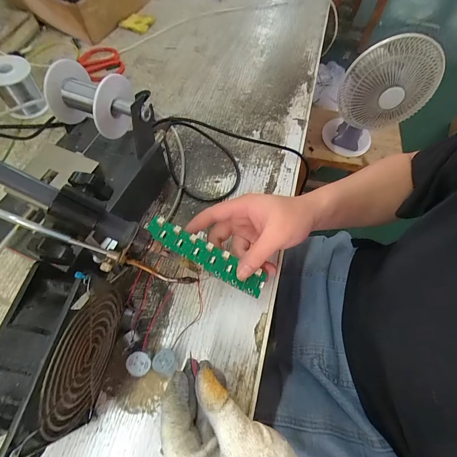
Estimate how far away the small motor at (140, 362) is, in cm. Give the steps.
Endpoints: (138, 351), (138, 377)
Physical span ≈ 2.7 cm
Apparent span = 377 - 351 = 26 px
Focal length ≈ 260 px
Distance from the camera = focal length · physical span / apparent span = 260 · 2.7 / 26 = 27.0 cm
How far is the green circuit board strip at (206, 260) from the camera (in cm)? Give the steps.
Endpoints: (149, 222), (263, 288)
Physical span ≈ 14.1 cm
Apparent span = √((263 - 149)² + (288 - 222)²) = 132 px
Distance from the camera = focal length · physical span / apparent span = 260 · 14.1 / 132 = 27.8 cm
